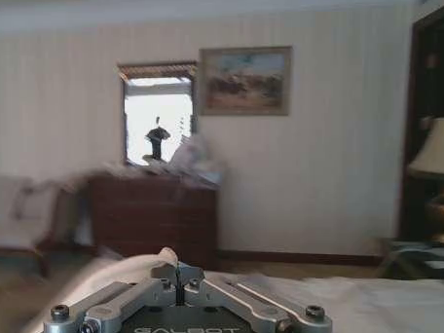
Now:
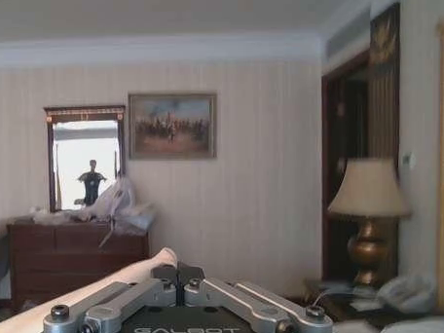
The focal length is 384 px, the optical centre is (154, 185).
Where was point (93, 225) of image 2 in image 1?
[166, 179]
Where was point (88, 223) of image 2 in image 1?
[160, 177]
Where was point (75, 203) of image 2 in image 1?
[144, 158]
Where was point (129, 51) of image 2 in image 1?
[202, 4]
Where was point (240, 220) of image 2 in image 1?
[310, 177]
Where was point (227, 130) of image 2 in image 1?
[301, 85]
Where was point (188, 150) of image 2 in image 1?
[260, 106]
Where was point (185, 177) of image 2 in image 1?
[255, 133]
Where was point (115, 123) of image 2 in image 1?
[187, 79]
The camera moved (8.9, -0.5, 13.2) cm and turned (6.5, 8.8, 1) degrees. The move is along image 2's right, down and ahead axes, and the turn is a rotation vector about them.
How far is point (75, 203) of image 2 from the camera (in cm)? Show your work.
Same point in image 1: (144, 158)
Lens distortion: small
Without the rotation = (144, 158) rotated by (-6.5, -8.8, -1) degrees = (84, 202)
Shift in x = 84 - 75 = 9 px, too small to triangulate
Depth ≈ 352.4 cm
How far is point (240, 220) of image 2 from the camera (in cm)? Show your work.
Same point in image 1: (310, 177)
Lens distortion: small
Without the rotation = (310, 177) rotated by (-6.5, -8.8, -1) degrees = (245, 218)
Shift in x = 245 - 240 = 5 px, too small to triangulate
Depth ≈ 350.1 cm
